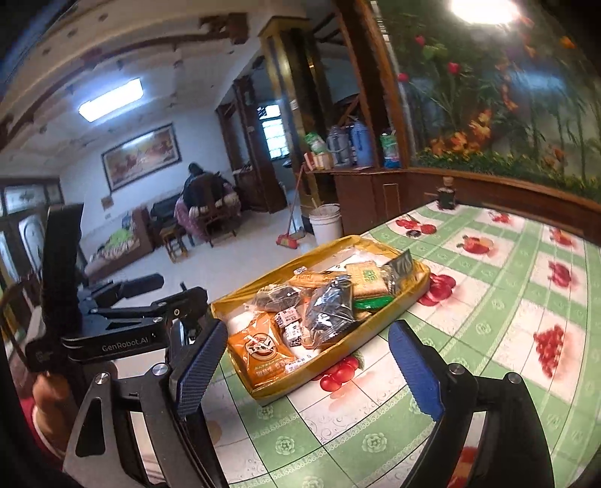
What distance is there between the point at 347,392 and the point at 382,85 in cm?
187.9

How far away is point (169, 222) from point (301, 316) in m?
3.905

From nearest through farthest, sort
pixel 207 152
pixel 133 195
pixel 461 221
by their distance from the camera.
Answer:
pixel 461 221
pixel 133 195
pixel 207 152

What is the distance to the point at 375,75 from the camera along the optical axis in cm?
125.1

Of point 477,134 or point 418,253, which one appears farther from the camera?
point 477,134

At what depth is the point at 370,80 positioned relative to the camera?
1.264 metres

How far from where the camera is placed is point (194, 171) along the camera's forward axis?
9.030ft

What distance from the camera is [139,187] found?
376.3cm

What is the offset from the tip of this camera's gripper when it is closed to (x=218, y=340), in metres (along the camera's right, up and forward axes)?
(-0.042, -0.001, -0.032)

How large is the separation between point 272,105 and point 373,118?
413.7 cm

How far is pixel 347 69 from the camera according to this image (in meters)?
3.119

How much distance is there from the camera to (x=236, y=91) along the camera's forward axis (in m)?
2.983

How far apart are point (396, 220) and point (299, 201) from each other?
2355mm

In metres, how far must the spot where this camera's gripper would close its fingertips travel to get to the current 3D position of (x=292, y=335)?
0.168

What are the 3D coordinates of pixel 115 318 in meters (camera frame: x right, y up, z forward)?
(-0.135, -0.042, 0.118)

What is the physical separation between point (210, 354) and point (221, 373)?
21.8cm

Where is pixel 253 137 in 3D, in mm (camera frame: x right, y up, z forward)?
(-880, 2003, 3399)

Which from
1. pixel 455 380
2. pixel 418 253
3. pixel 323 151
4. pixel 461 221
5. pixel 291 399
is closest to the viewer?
pixel 455 380

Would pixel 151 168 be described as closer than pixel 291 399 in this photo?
No

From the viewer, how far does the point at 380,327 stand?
268 millimetres

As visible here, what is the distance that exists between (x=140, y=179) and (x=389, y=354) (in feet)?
17.403

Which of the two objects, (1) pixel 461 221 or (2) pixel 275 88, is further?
(2) pixel 275 88

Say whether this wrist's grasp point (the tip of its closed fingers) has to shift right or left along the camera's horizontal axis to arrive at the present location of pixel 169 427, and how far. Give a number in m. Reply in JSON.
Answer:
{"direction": "left", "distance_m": 0.040}

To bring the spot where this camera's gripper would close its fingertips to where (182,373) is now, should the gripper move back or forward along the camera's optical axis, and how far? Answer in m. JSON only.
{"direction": "back", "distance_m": 0.063}

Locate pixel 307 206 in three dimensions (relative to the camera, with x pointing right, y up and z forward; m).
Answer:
(0.011, 0.572, 2.487)

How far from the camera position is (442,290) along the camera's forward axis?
1.011 ft

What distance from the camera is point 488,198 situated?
3.106 feet
